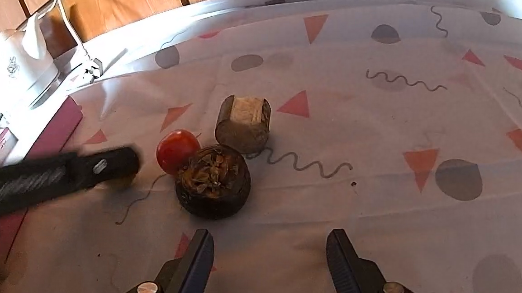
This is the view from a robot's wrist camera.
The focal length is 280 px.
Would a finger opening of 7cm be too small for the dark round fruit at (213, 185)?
nope
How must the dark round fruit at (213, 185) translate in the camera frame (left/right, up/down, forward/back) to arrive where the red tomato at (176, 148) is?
3.0cm to the left, 2.0cm up, 2.9cm forward
